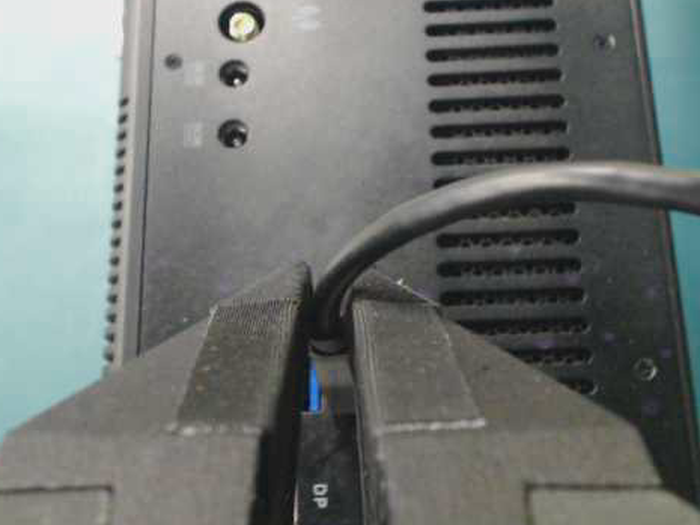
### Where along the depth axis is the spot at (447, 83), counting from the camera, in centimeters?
21.4

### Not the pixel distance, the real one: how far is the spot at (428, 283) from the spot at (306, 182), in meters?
0.033

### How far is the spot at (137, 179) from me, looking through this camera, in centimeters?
20.5

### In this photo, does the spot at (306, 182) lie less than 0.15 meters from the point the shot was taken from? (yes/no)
no

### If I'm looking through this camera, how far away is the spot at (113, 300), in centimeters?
20.1

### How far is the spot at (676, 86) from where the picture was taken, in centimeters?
40.6

